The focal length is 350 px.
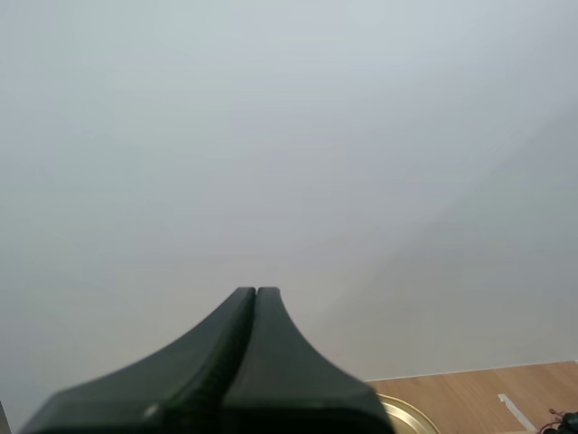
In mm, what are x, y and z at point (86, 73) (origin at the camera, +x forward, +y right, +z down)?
(434, -261, -177)

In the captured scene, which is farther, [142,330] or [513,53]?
[142,330]

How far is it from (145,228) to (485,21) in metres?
0.529

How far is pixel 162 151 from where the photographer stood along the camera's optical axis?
468 mm

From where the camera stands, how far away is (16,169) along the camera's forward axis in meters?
0.467

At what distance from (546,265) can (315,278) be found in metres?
0.355

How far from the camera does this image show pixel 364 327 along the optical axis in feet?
1.812

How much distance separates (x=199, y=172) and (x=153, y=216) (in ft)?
0.306

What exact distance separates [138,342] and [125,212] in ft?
0.695

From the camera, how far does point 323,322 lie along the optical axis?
548 millimetres

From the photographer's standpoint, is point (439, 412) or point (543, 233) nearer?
point (439, 412)

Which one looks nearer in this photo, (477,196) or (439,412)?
(439,412)

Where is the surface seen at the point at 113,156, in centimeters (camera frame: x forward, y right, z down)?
(46.8, -24.4, -7.9)

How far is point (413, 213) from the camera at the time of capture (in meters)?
0.504

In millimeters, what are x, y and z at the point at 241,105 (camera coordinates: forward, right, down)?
(455, -70, -143)

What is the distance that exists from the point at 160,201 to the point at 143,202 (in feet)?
0.079

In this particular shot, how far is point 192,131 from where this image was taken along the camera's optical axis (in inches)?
18.20

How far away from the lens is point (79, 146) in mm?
461

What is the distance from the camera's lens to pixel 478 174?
491 millimetres

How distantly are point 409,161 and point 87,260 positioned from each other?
0.484m

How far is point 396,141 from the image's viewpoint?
0.475 m
